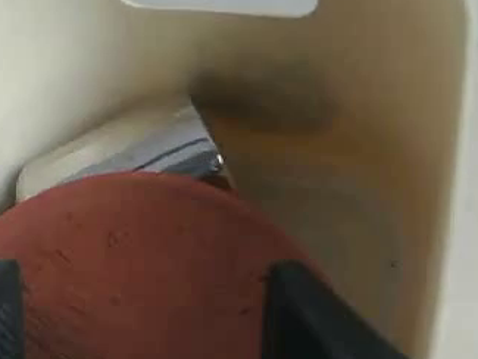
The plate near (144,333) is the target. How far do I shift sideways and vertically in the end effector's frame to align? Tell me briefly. Shift 0.002 m to the right and 0.062 m down.
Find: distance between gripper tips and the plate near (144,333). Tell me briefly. 0.096 m in a straight line.
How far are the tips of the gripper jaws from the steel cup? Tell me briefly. approx 0.136 m
